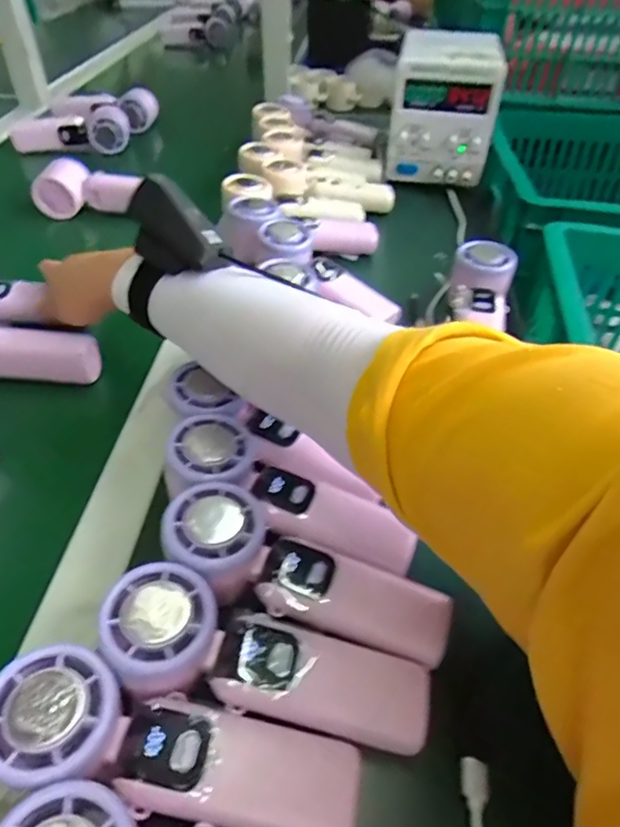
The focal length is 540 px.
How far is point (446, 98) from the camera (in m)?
0.686
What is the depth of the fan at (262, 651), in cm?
27.4
